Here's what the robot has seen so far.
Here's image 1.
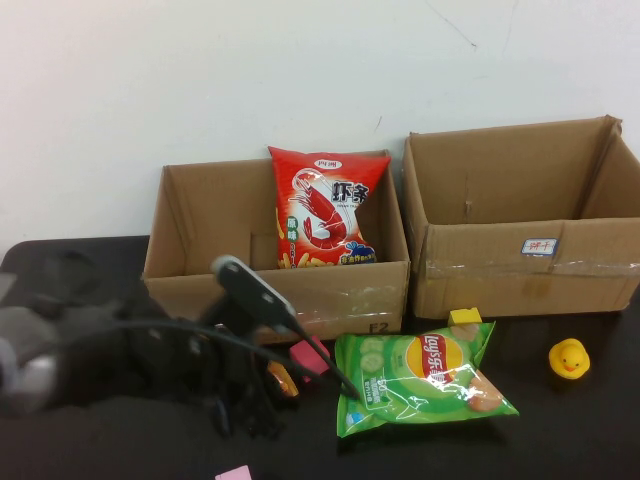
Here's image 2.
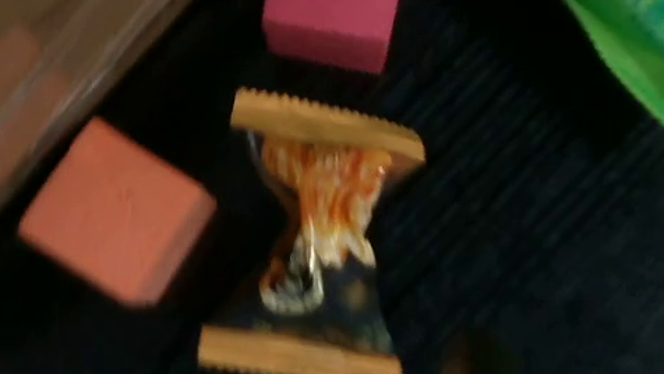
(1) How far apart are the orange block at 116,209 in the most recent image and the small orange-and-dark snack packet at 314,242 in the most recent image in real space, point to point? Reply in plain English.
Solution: 0.052 metres or so.
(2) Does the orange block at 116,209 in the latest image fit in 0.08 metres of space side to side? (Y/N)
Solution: Y
